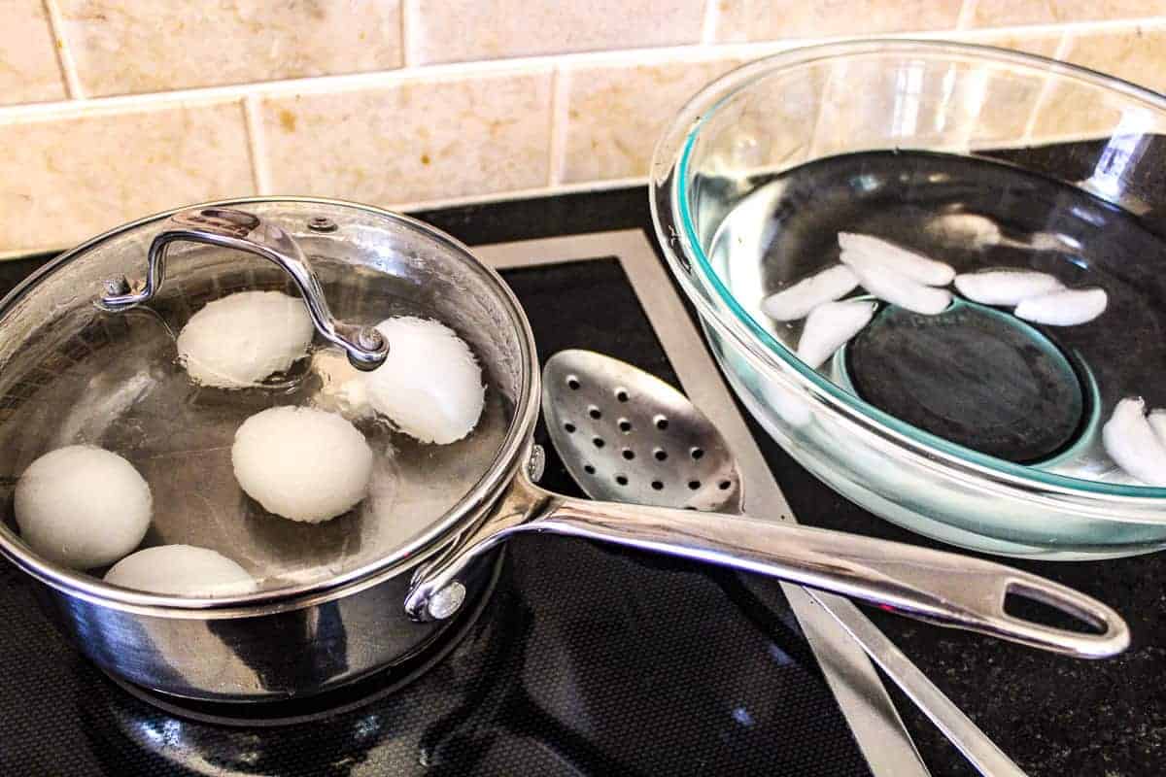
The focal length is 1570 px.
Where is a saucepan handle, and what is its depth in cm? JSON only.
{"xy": [823, 571], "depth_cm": 48.9}
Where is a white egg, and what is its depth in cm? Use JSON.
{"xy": [181, 572], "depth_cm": 48.4}
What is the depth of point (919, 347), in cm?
68.1
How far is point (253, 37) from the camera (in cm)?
64.7
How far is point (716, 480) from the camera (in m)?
0.62
